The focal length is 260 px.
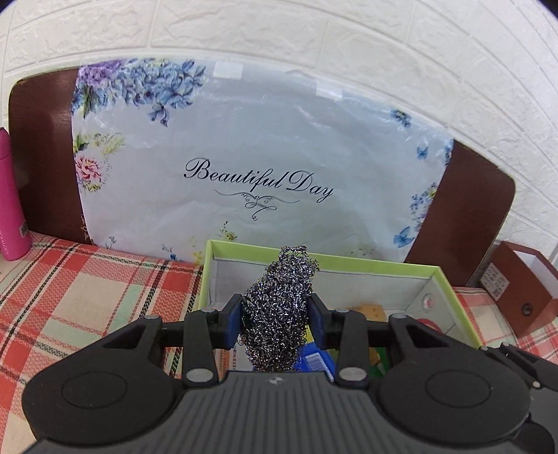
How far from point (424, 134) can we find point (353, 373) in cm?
30.5

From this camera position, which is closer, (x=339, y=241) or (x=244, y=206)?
(x=244, y=206)

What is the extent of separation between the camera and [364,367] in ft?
0.207

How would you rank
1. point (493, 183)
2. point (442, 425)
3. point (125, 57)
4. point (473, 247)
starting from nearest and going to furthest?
1. point (442, 425)
2. point (125, 57)
3. point (493, 183)
4. point (473, 247)

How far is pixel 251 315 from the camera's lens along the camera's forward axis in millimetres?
130

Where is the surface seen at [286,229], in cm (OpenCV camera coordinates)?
(1.5, -0.9, 32.5)

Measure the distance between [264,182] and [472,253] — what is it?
39.5cm

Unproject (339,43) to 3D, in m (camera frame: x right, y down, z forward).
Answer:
(0.072, -0.214, 0.222)

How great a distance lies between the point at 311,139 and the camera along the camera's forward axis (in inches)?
10.36

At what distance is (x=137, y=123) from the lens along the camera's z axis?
23.5 centimetres

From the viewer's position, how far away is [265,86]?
0.230 meters

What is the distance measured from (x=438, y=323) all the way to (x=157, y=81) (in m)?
0.420

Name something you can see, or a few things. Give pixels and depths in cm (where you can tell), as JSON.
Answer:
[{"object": "steel wool scourer", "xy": [279, 307], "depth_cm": 12.9}, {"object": "pink bottle", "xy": [12, 195]}, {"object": "brown box", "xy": [523, 283]}, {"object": "green-rimmed open box", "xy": [430, 298], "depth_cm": 28.3}, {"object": "red plaid cloth", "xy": [87, 290], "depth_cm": 24.9}]

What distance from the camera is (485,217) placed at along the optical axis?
335mm

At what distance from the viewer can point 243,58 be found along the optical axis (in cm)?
22.9

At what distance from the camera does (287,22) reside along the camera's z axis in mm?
207

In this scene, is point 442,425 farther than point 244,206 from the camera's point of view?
No

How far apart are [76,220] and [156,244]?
0.438 ft
